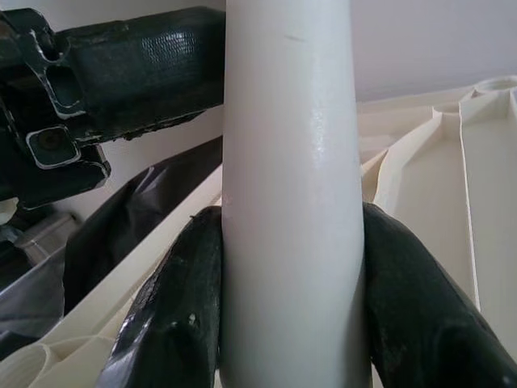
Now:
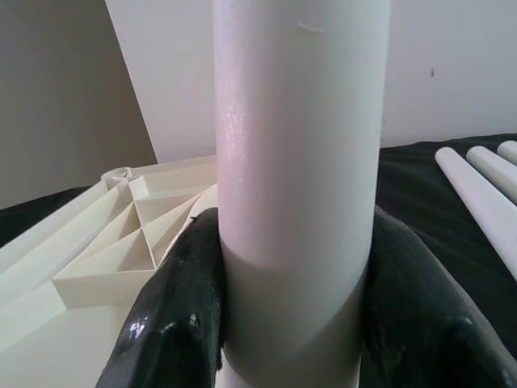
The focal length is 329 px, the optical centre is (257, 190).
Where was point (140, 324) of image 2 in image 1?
on the gripper
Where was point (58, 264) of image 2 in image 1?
hidden
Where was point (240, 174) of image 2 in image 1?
moved
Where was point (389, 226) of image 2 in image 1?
on the gripper
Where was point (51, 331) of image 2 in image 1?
hidden
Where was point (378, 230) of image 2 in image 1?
on the gripper
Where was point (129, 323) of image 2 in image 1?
on the gripper
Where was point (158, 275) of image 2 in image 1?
on the gripper
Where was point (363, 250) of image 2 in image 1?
on the gripper
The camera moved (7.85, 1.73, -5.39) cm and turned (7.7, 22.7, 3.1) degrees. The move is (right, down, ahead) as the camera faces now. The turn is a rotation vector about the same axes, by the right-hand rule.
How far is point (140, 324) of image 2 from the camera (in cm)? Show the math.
Same point in image 1: it moves with the camera, so can't triangulate
Depth ~ 5.7 cm
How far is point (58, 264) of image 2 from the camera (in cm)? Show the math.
Same point in image 1: hidden, so can't triangulate
Depth ~ 32.4 cm
